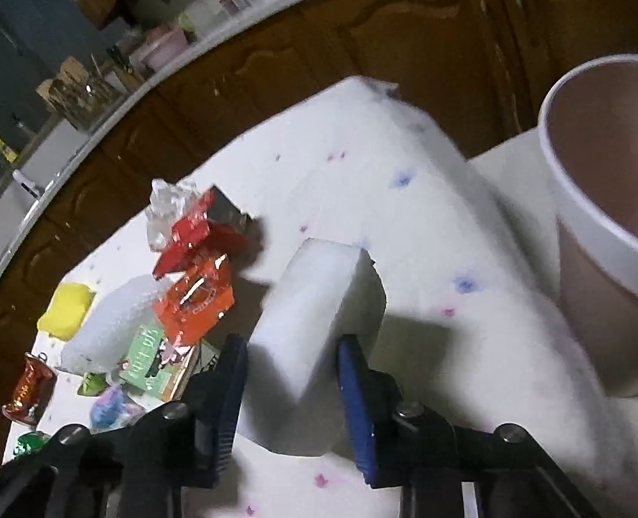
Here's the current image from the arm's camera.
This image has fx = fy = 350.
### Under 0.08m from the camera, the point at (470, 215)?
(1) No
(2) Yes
(1)

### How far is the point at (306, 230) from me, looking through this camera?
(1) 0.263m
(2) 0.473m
(1)

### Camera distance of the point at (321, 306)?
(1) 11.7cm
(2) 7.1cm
(1)

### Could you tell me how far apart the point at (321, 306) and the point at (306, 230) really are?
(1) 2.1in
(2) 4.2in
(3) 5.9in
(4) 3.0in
(3)

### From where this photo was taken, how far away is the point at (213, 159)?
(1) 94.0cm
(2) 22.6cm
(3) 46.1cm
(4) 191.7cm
(3)

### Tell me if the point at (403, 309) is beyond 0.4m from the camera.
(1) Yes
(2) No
(2)

